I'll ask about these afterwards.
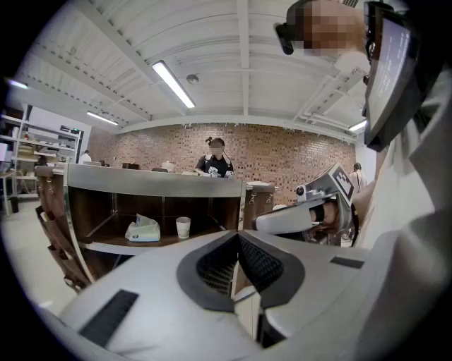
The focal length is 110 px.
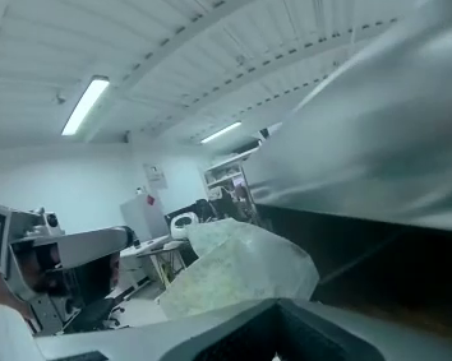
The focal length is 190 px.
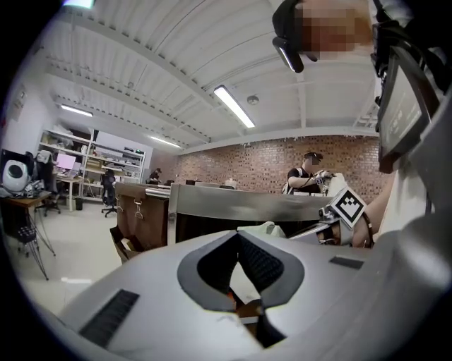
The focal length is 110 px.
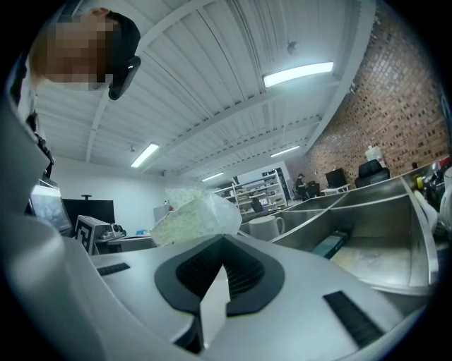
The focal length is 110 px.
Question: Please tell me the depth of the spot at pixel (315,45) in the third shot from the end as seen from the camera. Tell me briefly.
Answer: It's 7.7 feet away.

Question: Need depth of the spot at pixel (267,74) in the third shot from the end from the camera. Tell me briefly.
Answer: Depth: 9.0 feet.

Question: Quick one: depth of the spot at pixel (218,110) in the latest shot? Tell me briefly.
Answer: Somewhere near 5.8 feet.

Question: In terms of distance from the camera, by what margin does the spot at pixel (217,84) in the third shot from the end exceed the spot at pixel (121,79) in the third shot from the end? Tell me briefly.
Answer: Around 2.4 feet deeper.

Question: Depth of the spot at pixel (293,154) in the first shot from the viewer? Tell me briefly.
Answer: Maybe 7.0 feet.

